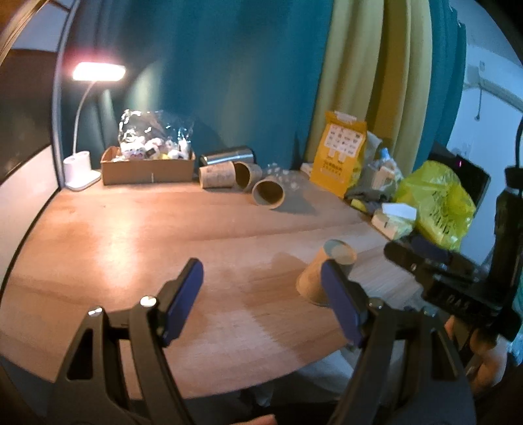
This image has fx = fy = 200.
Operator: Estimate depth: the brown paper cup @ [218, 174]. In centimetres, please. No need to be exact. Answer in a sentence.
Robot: The distance from the camera to the brown paper cup @ [218, 174] is 51 cm.
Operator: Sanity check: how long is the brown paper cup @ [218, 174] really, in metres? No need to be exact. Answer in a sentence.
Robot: Along its longest axis, the brown paper cup @ [218, 174] measures 0.09 m.
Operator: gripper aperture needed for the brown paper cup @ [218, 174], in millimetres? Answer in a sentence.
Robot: The span of the brown paper cup @ [218, 174] from edge to edge is 62 mm.
